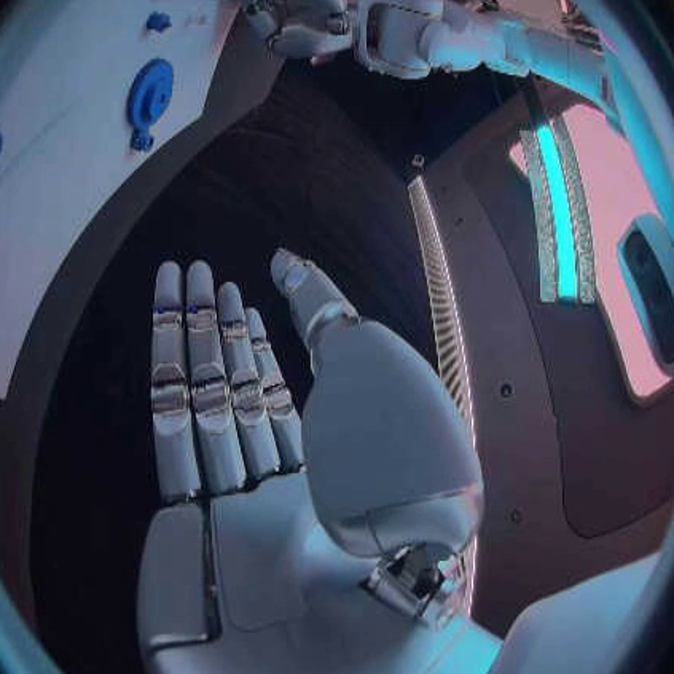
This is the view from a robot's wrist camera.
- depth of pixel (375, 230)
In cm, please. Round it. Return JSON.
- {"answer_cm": 156}
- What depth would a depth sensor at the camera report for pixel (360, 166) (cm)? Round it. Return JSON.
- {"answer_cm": 177}
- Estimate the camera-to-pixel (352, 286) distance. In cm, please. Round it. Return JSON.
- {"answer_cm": 120}
